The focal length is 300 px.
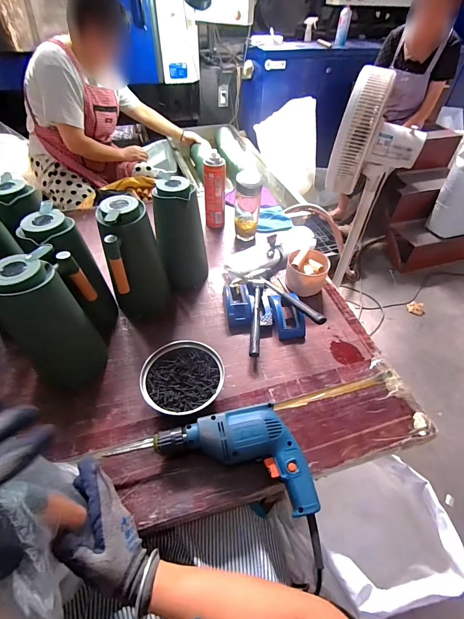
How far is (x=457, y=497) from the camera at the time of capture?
116.7 cm

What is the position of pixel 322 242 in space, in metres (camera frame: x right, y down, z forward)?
(0.592, -0.436, 1.961)

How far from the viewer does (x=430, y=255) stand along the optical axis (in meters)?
1.94

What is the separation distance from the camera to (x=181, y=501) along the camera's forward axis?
481 millimetres

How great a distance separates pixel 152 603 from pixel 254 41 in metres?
2.49

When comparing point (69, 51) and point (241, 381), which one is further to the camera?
point (69, 51)

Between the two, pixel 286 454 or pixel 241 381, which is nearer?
pixel 286 454

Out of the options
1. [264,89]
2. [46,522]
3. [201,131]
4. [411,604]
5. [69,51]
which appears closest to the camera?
[46,522]

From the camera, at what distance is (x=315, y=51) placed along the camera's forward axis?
1884 millimetres

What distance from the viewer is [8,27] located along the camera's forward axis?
55.00 inches

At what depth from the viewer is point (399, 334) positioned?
5.330 feet

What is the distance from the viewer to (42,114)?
49.81 inches

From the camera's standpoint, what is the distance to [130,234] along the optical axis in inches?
24.63

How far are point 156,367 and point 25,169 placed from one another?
4.659 ft

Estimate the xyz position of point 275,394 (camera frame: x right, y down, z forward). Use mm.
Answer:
(88, 171, 607)

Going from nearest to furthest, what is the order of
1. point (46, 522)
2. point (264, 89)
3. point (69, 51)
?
point (46, 522), point (69, 51), point (264, 89)

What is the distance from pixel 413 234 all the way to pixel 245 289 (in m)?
1.67

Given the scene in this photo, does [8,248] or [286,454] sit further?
[8,248]

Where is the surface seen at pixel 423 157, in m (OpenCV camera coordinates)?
(1.417, -1.115, 2.198)

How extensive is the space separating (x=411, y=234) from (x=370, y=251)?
0.907ft

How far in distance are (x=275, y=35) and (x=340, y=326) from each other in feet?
6.83

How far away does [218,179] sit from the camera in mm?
901

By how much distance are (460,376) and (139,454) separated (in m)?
1.53
